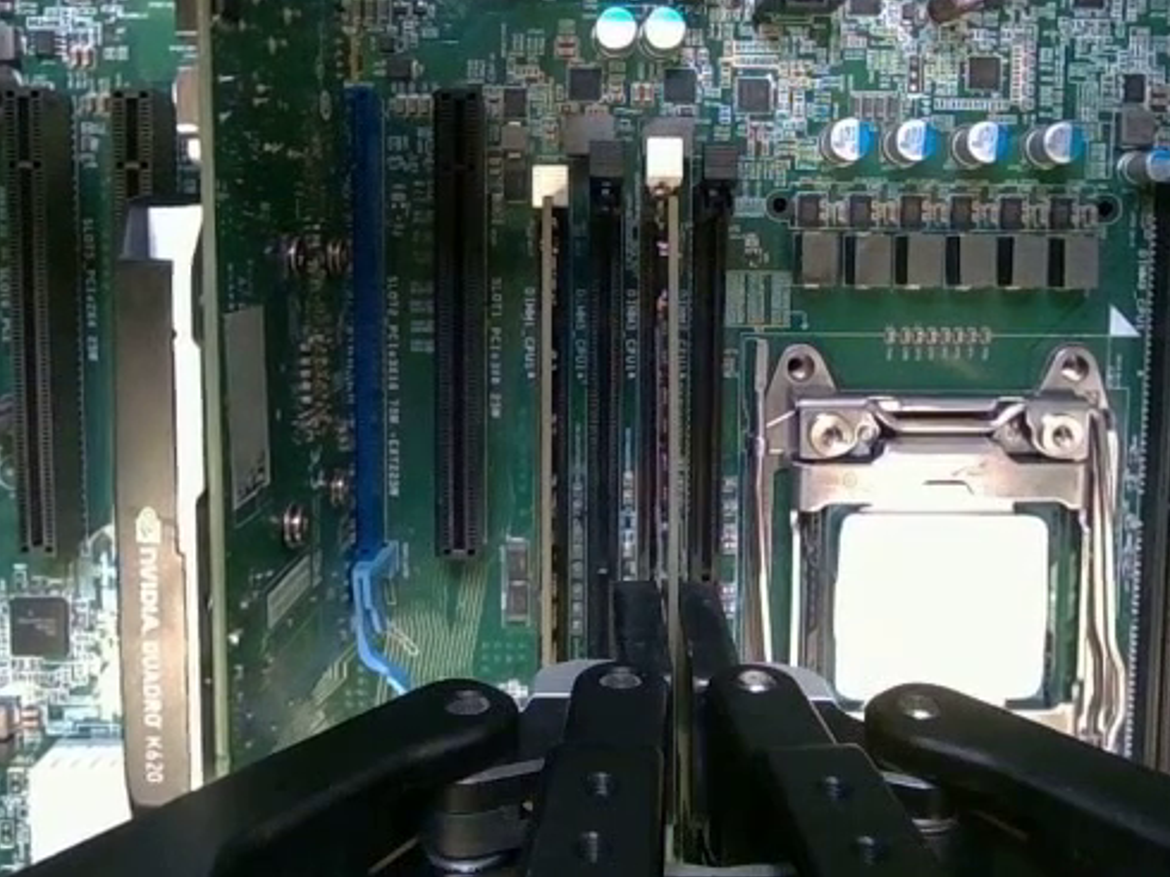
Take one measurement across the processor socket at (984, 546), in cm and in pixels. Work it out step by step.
Physical span ~ 6.6 cm
Opposite edges: (793, 546), (1113, 546)
Span in the image = 1113 - 793 = 320 px
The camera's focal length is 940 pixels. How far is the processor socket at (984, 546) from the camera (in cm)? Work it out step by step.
Depth = focal length * physical span / span in the image = 940 * 6.6 / 320 = 19.4 cm
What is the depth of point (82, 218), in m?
0.186
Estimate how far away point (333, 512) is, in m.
0.167
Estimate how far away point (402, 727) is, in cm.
9.7
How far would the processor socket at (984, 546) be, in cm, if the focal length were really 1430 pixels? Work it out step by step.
Depth = focal length * physical span / span in the image = 1430 * 6.6 / 320 = 29.5 cm
